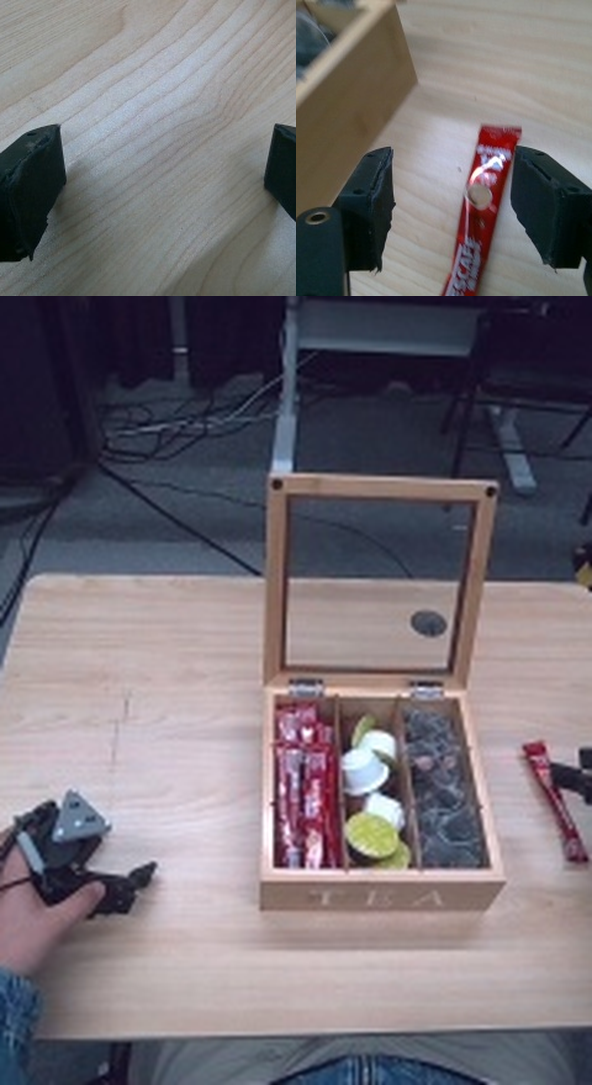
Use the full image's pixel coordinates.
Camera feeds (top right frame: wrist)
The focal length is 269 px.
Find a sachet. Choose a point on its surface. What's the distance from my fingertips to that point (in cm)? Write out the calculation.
Where the fingertips would meet: at (451, 163), depth ≈ 11.2 cm
Sachet: at (481, 209), depth ≈ 15.4 cm
Forward = object depth - fingertip depth = 15.4 - 11.2 = 4.2 cm
Right of the fingertips ≈ 2.1 cm
Down from the fingertips ≈ 2.9 cm
Straight-line distance = √(forward² + right² + down²) = √(4.2² + 2.1² + 2.9²) = 5.5 cm
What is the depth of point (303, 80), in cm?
14.6
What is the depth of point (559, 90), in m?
0.204
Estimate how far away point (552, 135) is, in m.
0.185
